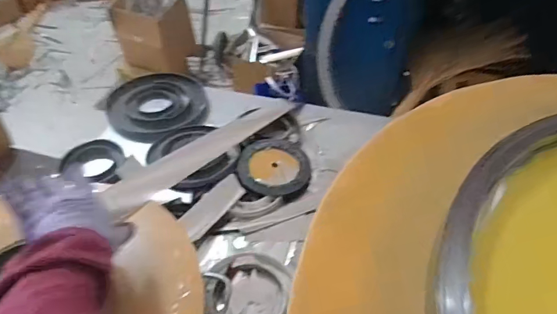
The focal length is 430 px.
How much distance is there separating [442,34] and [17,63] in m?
2.08

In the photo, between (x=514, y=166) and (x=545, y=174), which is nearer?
(x=514, y=166)

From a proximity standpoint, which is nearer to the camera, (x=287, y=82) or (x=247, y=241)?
(x=247, y=241)

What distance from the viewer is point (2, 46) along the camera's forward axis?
225.2cm

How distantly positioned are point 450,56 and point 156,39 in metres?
1.22

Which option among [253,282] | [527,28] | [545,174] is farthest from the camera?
[527,28]

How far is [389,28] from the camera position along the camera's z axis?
1.67 meters

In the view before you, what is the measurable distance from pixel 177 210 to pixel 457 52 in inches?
61.04

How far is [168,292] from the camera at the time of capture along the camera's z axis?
0.51 meters

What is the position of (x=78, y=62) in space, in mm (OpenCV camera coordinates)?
(-1037, -489, 2249)

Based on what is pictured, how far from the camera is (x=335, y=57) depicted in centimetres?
171.8

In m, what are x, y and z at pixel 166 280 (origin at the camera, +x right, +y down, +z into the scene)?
(-0.136, 0.150, 0.520)

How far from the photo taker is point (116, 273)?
0.52 m

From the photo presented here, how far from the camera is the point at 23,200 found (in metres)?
0.44

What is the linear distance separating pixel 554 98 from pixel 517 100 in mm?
71

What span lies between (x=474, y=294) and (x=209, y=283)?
0.60 metres

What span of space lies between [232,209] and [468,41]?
59.64 inches

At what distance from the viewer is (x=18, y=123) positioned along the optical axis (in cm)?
184.0

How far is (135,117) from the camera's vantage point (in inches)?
32.21

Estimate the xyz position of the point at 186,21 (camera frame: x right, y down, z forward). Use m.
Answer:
(-0.394, -0.579, 1.870)

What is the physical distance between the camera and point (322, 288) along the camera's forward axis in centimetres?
50.6

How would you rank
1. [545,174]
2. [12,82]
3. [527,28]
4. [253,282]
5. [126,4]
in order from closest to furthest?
1. [253,282]
2. [545,174]
3. [527,28]
4. [126,4]
5. [12,82]

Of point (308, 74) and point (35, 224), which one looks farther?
point (308, 74)
